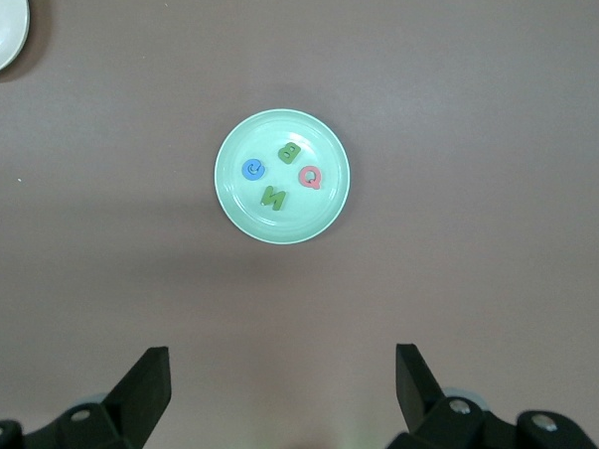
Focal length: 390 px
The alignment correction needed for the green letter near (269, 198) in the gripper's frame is 44 millimetres to the left and 32 millimetres up.
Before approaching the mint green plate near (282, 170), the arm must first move 24 millimetres to the left and 74 millimetres up.
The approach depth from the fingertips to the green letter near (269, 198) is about 429 millimetres.
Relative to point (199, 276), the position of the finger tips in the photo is lower.
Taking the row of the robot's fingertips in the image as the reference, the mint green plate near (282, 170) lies above it.
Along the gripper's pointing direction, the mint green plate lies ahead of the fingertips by 431 millimetres.
